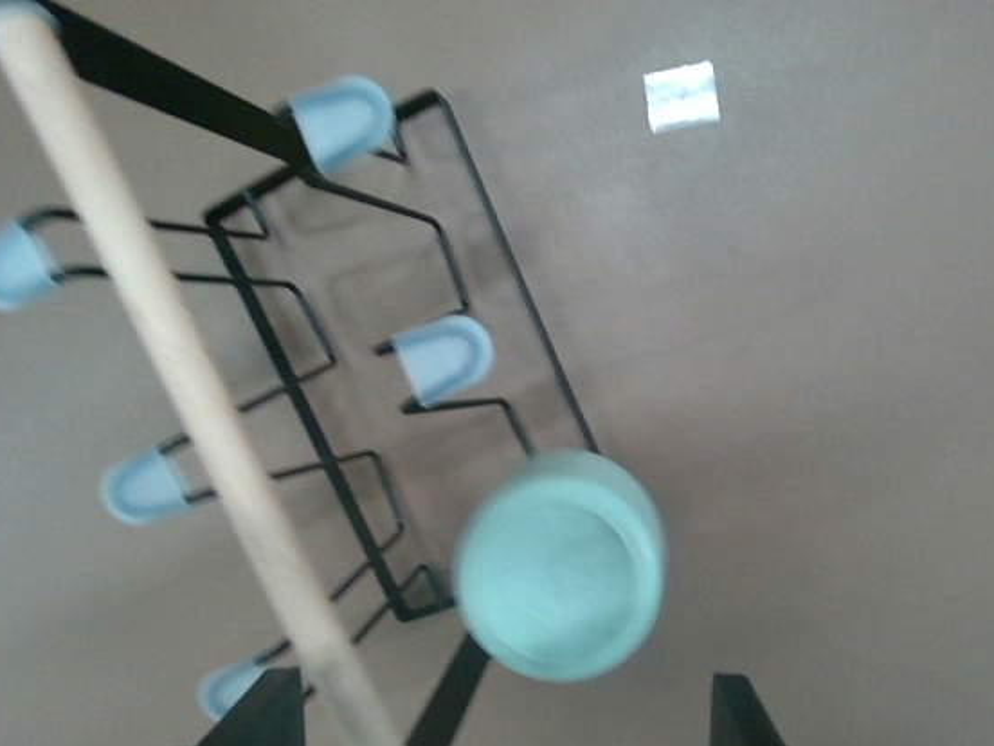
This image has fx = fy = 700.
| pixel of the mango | mango not found |
| the pale green plastic cup near <559, 566> side relative to gripper (left/right) | right |
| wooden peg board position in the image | no wooden peg board in view |
